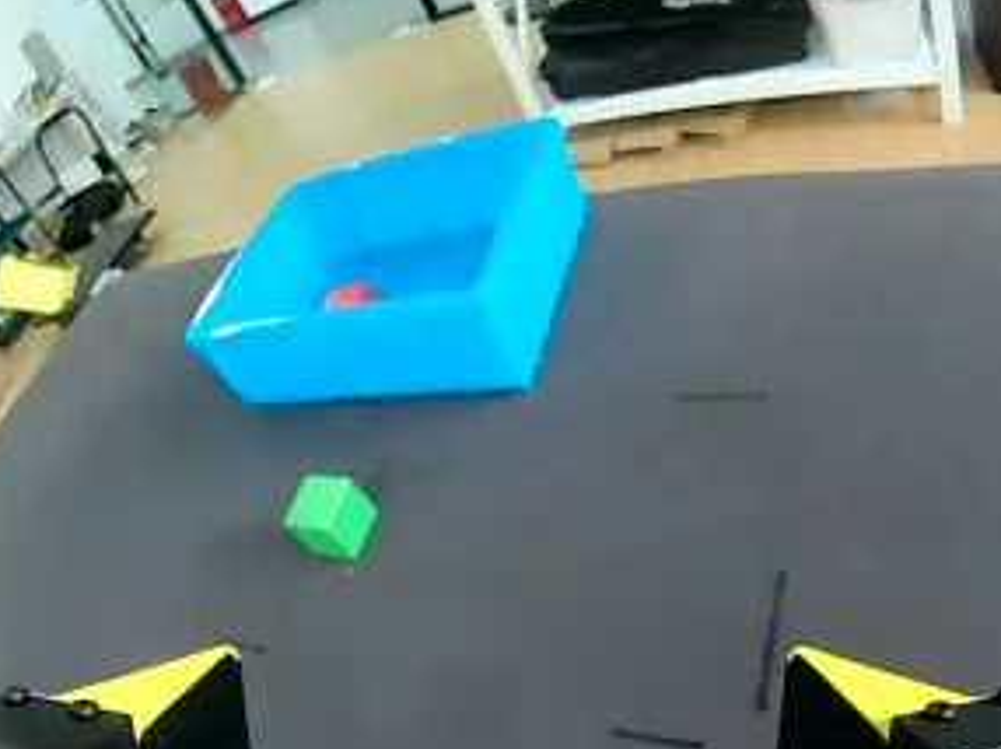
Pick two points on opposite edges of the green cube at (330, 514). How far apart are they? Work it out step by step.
True size ≈ 4.7 cm
Edge pixels: (290, 494), (372, 535)
Size in the image = √((372 − 290)² + (535 − 494)²) = 92 px
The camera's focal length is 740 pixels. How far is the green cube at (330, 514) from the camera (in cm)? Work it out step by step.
Depth = focal length × true size / size in the image = 740 × 4.7 / 92 = 37.8 cm
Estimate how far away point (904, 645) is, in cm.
23.7
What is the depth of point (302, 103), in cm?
327.8
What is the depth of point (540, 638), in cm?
29.8
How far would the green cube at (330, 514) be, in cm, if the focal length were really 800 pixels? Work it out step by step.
Depth = focal length × true size / size in the image = 800 × 4.7 / 92 = 40.9 cm
